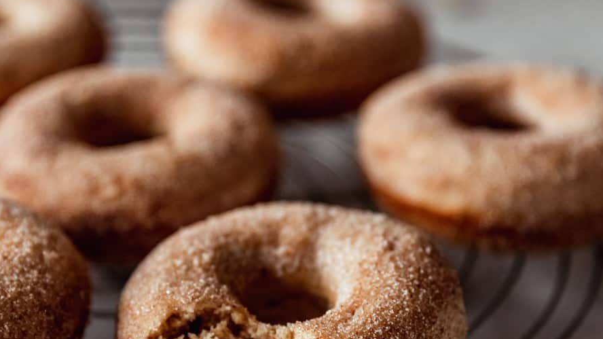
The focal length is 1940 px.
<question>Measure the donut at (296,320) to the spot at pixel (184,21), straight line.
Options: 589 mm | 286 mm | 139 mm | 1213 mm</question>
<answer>139 mm</answer>
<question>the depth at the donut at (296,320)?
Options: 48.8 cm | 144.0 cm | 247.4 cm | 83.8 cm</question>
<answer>48.8 cm</answer>
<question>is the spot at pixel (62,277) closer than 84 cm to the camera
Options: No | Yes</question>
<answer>Yes</answer>
